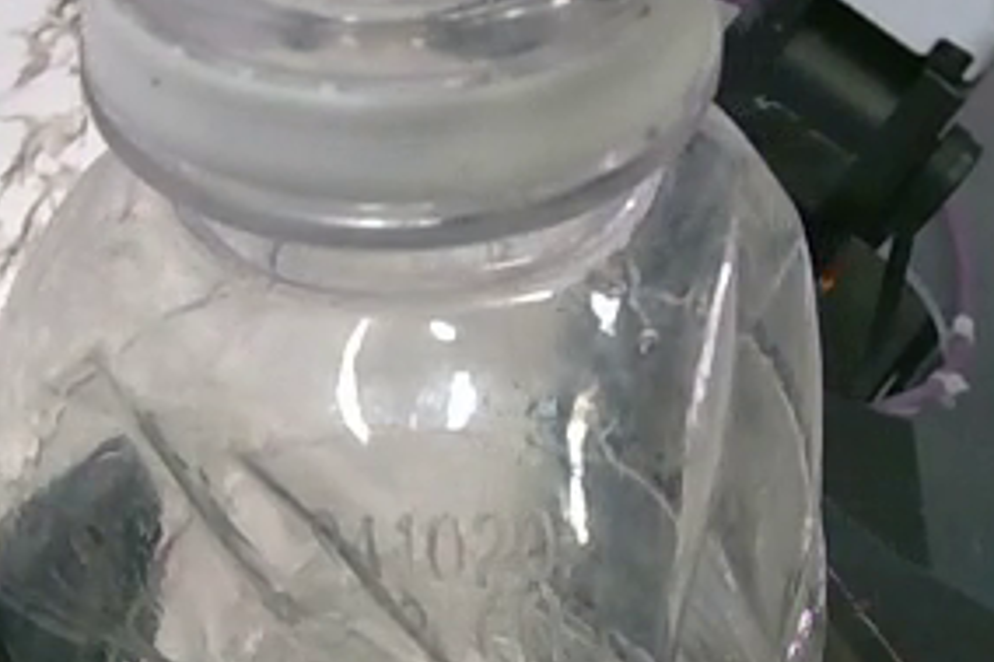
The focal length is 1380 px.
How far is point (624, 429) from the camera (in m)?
0.075
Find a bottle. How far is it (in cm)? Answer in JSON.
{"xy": [397, 432], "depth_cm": 7.2}
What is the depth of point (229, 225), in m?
0.070
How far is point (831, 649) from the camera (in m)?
0.094
